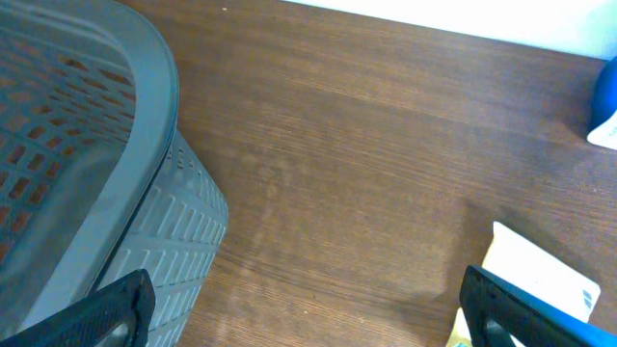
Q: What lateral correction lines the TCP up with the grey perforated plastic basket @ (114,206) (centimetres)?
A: 8.2 cm left
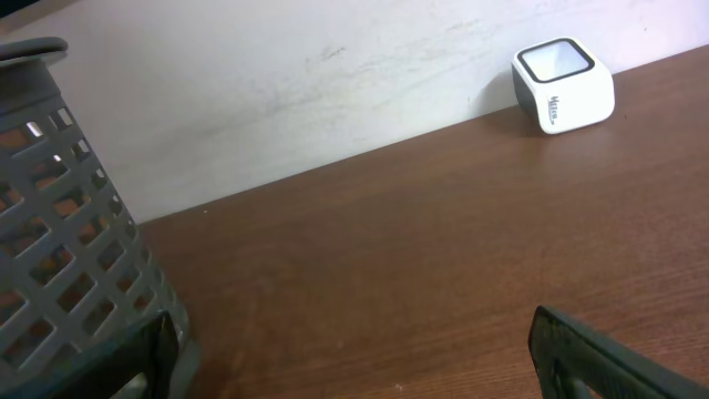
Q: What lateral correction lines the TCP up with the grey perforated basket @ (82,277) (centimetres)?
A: 18.5 cm left
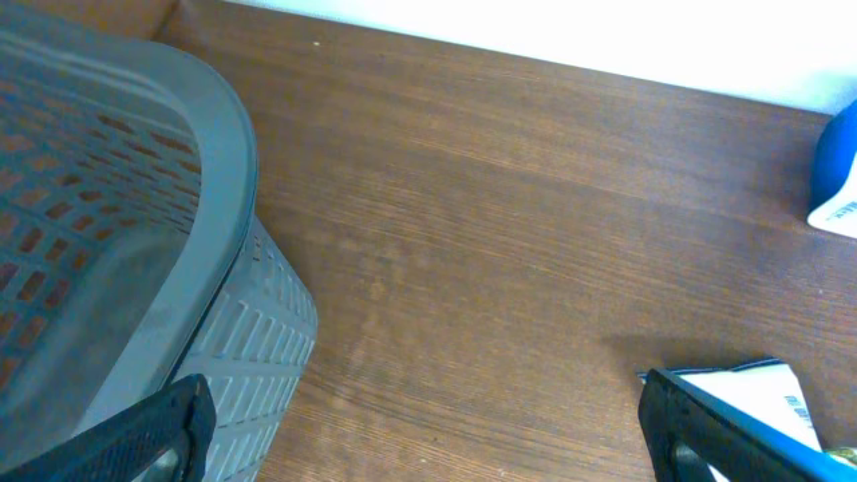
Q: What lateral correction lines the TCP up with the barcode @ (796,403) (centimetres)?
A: 29.8 cm right
